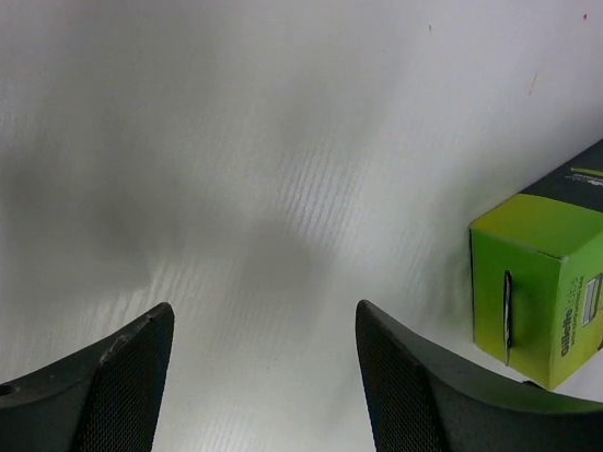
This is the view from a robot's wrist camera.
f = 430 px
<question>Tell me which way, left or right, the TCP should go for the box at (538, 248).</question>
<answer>Right.</answer>
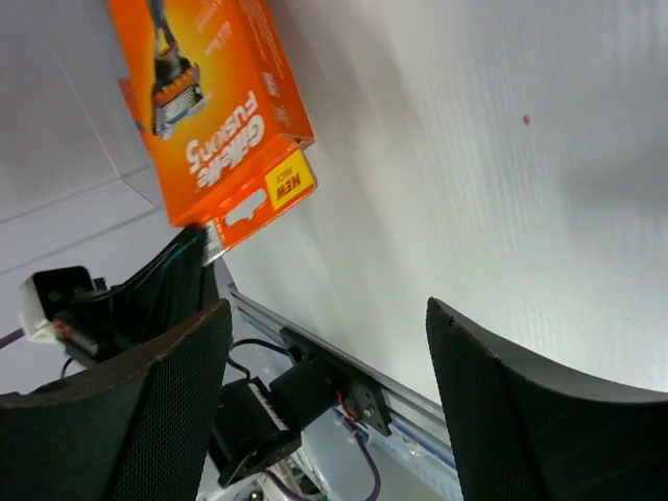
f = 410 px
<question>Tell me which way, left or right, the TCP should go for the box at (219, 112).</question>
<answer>Left.</answer>
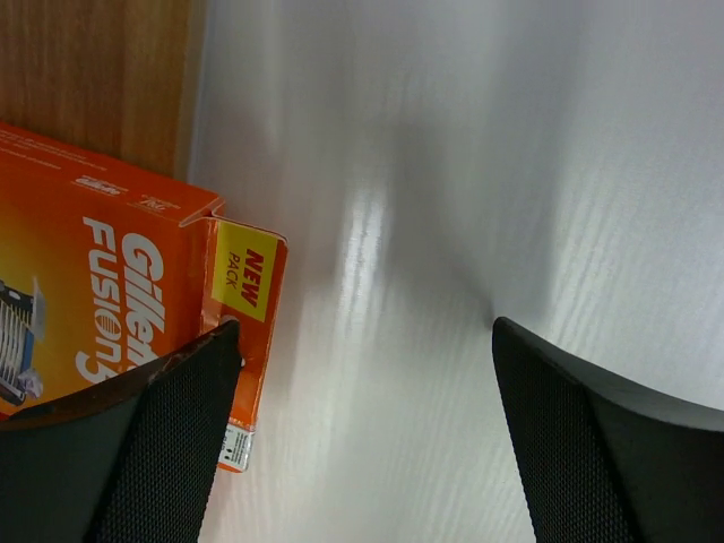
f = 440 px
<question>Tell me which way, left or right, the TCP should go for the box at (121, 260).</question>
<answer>Left.</answer>
